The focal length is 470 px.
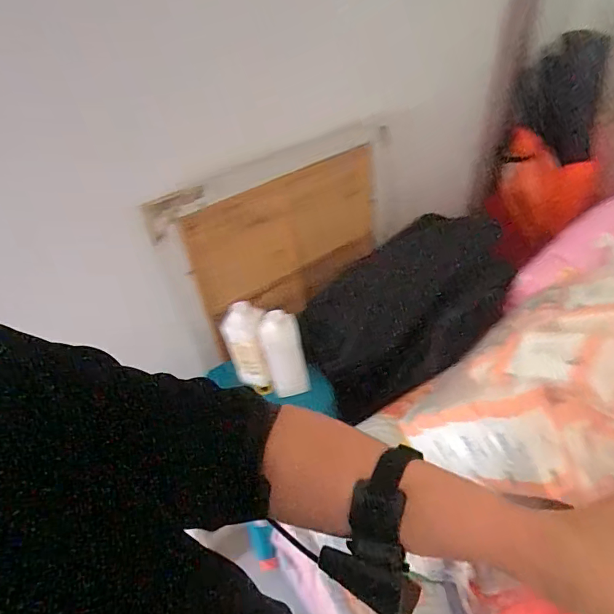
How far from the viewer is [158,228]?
3.731 feet

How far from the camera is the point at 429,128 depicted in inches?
54.78

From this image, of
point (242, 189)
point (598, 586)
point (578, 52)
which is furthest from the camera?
point (578, 52)

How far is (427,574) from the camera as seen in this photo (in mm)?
885

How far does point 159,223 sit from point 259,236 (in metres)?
0.300

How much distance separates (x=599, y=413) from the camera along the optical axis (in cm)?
67.6

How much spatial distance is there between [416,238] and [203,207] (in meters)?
0.587

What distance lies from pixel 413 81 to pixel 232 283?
28.67 inches

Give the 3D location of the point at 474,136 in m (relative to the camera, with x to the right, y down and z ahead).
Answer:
(0.507, -0.514, 1.455)

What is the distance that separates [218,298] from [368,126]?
25.30 inches

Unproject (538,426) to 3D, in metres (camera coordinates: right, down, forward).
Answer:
(0.333, 0.173, 0.673)

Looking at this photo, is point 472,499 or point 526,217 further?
point 526,217

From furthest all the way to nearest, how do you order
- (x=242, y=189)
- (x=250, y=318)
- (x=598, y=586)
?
(x=242, y=189), (x=250, y=318), (x=598, y=586)

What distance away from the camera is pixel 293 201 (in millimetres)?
1301

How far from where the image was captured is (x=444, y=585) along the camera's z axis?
861 mm

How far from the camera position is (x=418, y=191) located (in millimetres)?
1501

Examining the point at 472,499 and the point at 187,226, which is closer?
the point at 472,499

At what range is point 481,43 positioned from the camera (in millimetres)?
1286

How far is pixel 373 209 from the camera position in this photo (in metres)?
1.427

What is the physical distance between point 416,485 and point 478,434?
45.9cm

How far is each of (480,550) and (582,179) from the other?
1.440 metres

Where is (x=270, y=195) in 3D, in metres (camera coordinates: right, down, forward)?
(-0.096, -0.292, 1.254)

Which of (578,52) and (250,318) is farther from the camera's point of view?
(578,52)
